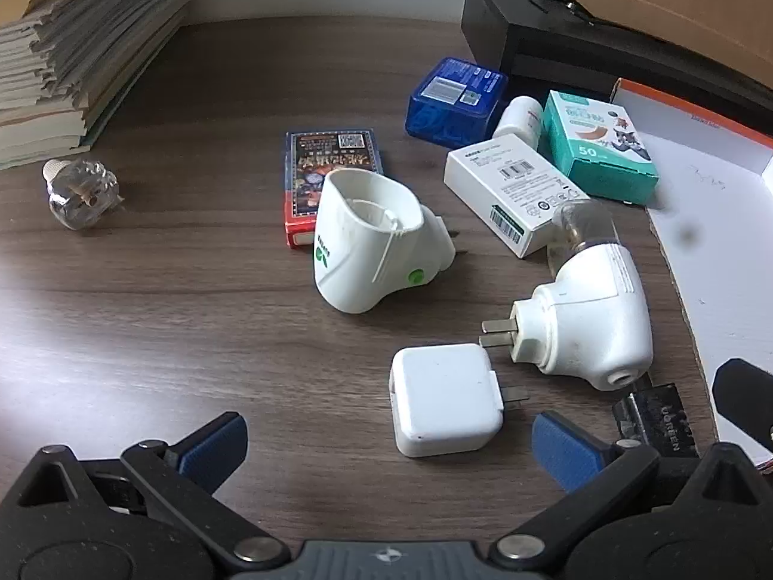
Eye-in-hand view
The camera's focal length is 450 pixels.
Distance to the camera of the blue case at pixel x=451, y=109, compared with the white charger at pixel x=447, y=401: farther.
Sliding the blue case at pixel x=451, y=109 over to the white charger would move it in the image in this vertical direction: down.
